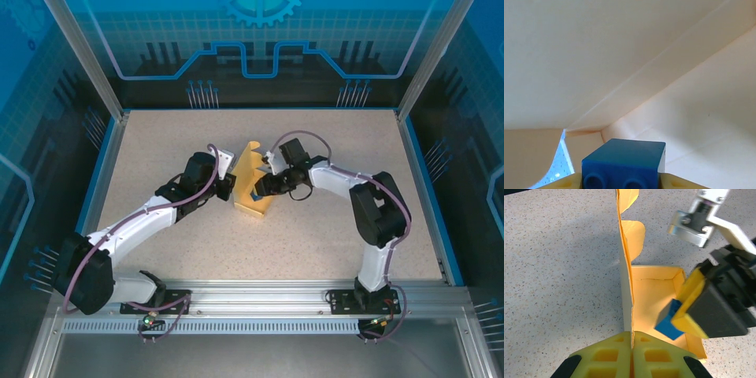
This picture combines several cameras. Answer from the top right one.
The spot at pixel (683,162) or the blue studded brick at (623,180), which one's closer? The blue studded brick at (623,180).
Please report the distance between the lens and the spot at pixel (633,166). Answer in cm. Depth: 7.6 cm.
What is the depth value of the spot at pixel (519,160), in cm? It's roughly 12.2 cm from the lens.
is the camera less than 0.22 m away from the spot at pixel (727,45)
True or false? True
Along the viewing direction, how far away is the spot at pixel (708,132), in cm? It's roughly 13.9 cm from the lens.
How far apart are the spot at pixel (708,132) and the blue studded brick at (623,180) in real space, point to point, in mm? It comes to 83 mm.
